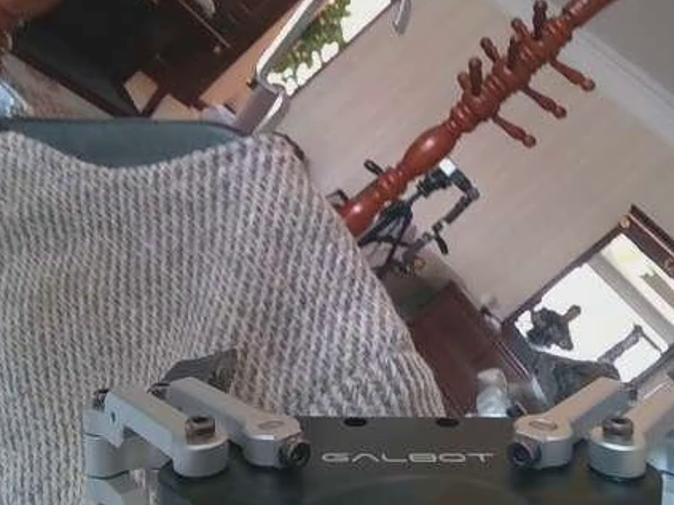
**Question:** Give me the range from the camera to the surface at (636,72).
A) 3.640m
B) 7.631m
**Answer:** A

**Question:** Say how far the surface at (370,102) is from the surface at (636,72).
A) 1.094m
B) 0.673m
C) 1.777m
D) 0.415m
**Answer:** C

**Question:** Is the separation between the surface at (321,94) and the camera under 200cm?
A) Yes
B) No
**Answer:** B

